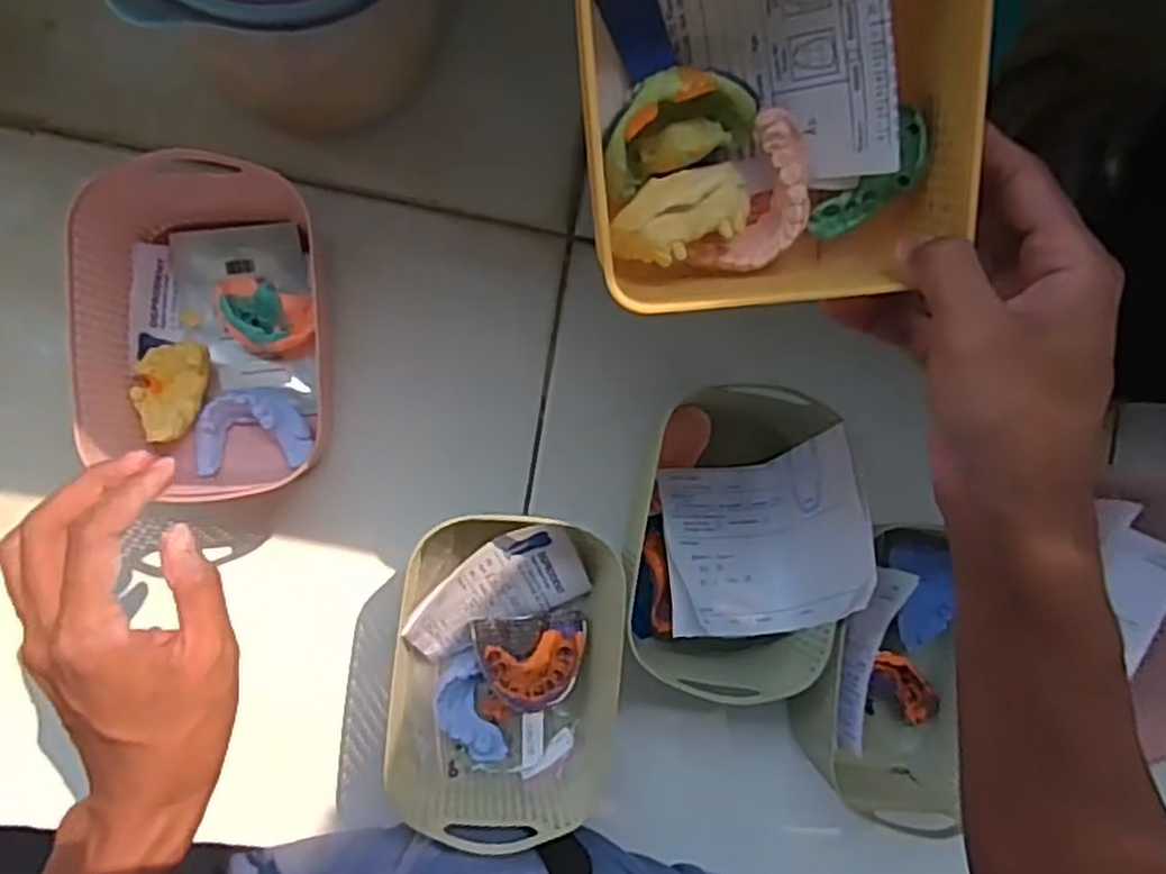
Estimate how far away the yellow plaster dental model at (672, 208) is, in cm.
30.9
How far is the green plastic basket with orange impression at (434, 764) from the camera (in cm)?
46.7
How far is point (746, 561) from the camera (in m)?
0.429
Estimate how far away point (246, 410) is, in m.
0.465
